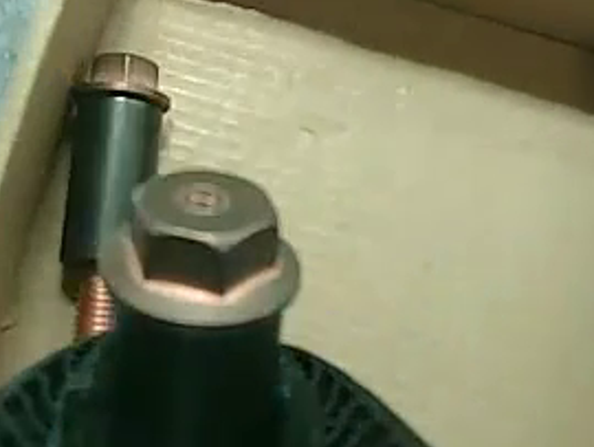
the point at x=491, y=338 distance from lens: 9 in
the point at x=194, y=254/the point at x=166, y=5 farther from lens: the point at x=166, y=5
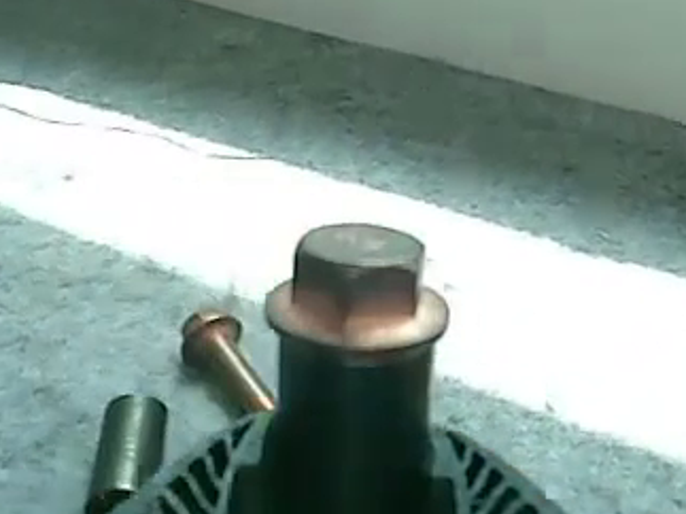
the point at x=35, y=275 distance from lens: 13 in
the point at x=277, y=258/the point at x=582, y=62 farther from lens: the point at x=582, y=62
